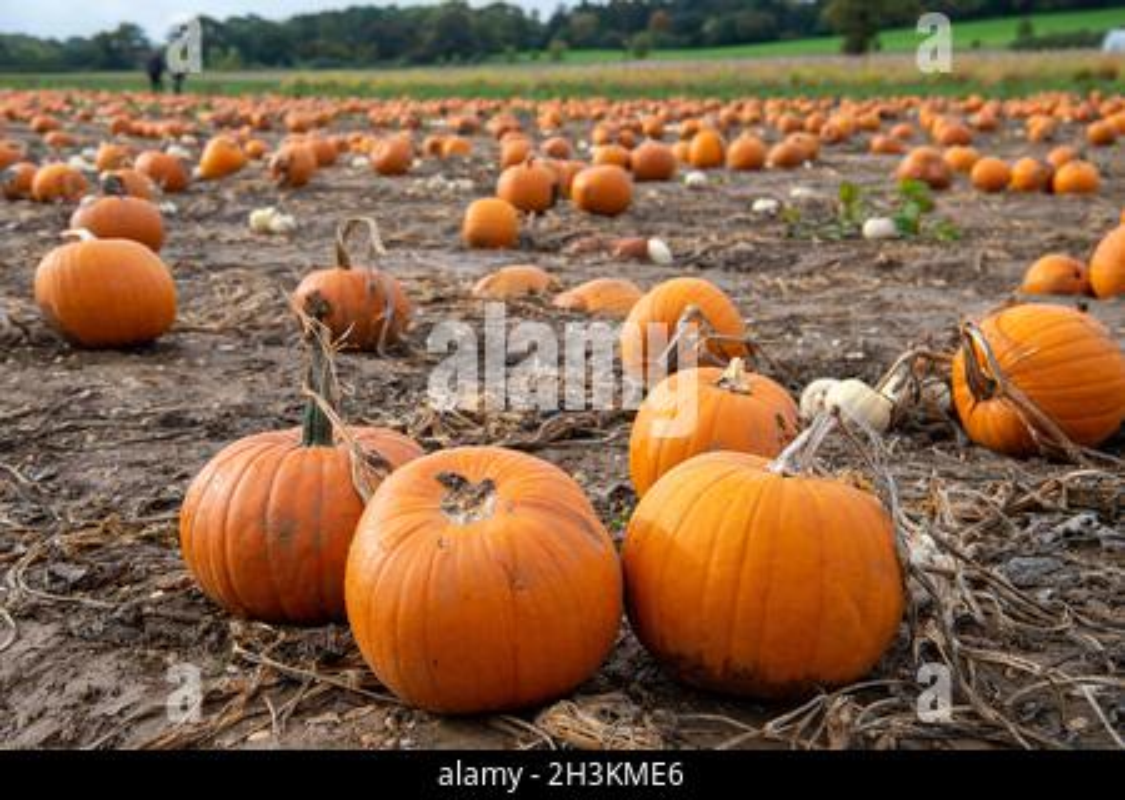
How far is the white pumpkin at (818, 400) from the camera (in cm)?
454.7
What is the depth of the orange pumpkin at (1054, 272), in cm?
688.3
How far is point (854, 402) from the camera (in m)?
4.383
